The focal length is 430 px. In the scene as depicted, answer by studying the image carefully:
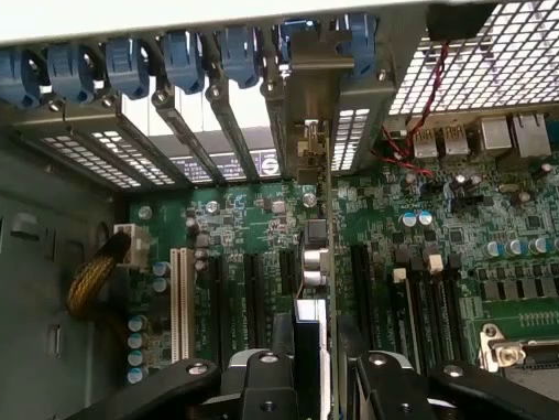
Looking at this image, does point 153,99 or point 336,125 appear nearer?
point 153,99

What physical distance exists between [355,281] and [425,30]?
5.68 inches

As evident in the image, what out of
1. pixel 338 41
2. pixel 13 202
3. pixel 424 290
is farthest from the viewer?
pixel 424 290

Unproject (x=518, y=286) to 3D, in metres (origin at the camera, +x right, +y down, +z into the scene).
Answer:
(0.133, 0.042, 0.239)

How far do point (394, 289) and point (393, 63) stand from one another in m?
0.133

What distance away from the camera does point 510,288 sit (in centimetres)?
23.6

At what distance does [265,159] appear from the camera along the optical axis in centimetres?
22.6

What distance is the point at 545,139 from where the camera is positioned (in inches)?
9.00

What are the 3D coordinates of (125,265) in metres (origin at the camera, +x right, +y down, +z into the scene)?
(-0.084, 0.030, 0.237)

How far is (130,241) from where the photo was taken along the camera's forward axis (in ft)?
0.718

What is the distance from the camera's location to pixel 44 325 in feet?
0.609

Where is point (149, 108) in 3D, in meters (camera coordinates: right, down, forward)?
(-0.051, -0.040, 0.169)

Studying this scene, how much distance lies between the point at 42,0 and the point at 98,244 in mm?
146

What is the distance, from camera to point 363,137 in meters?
0.199

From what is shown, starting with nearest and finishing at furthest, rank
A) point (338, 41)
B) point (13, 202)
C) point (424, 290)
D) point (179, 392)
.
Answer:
point (179, 392), point (338, 41), point (13, 202), point (424, 290)

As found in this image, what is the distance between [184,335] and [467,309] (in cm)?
15.7

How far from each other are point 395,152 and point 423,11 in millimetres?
120

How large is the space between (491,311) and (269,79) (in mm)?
180

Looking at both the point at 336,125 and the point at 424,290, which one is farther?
the point at 424,290

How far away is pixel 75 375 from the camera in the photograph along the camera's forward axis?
207 mm

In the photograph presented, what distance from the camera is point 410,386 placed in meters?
0.094

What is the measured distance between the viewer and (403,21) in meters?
0.141

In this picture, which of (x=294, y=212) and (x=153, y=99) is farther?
(x=294, y=212)
